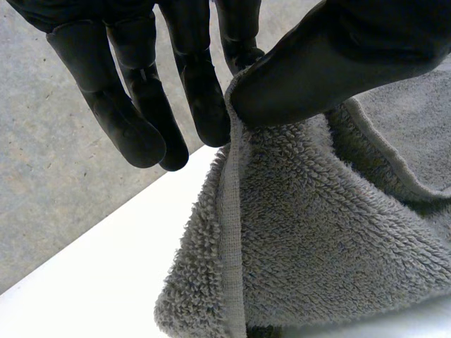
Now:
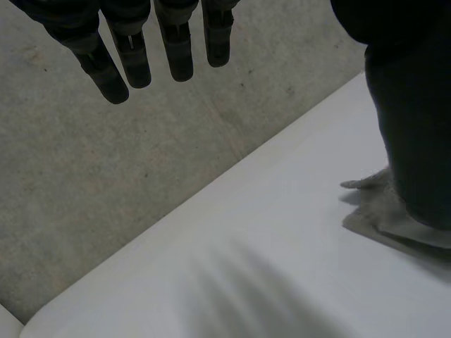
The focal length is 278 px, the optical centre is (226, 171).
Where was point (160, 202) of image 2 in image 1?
[101, 201]
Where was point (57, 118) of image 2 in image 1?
out of view
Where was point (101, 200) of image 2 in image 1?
[34, 201]
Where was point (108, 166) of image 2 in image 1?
[41, 164]
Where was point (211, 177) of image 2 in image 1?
[157, 174]
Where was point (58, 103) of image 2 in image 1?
out of view
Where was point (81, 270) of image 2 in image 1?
[11, 278]
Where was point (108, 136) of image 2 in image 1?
[39, 132]
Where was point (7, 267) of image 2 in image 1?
out of view
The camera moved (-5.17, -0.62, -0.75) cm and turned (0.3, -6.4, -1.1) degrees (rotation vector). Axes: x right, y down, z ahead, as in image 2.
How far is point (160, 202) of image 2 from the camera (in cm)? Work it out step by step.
In image 1: (101, 201)
Lens distortion: small
With the camera's turn undone = (101, 201) rotated by (-0.3, 6.4, 1.1) degrees = (136, 199)
Disparity in x = 136 - 160 = -24 px
Pixels from centre = 136 - 226 = -90 px
Depth = (focal length × move right - pixels from centre × move ahead) / disparity = (278 × (-5.17) - (-90) × (-0.75)) / (-24) = (-1437.26 - 67.5) / (-24) = -1504.76 / (-24) = 62.7 cm
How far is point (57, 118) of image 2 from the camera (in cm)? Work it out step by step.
In image 1: out of view, so can't triangulate
Estimated depth ≈ 53.5 cm
